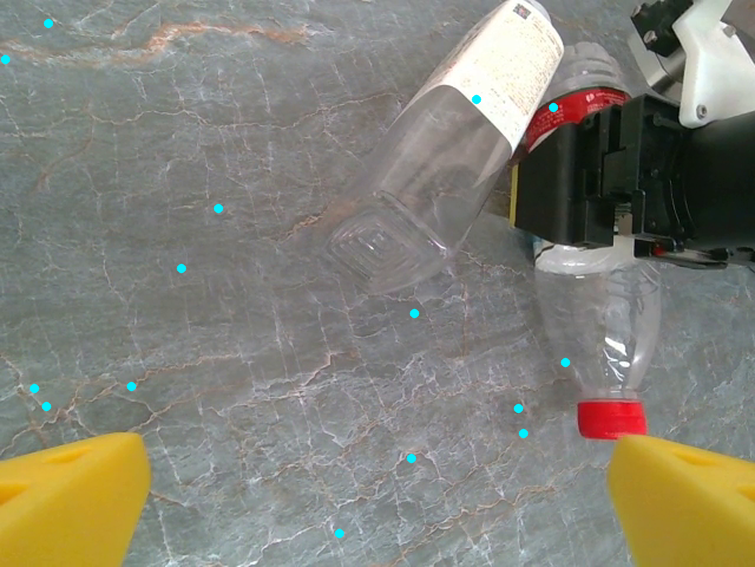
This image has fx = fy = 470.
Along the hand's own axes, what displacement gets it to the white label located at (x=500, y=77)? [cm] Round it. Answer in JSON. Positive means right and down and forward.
{"right_cm": 5, "down_cm": -7, "forward_cm": 16}
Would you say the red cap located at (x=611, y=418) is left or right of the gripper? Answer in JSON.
{"answer": "right"}
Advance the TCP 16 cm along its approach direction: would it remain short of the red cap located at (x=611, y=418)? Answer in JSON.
{"answer": false}
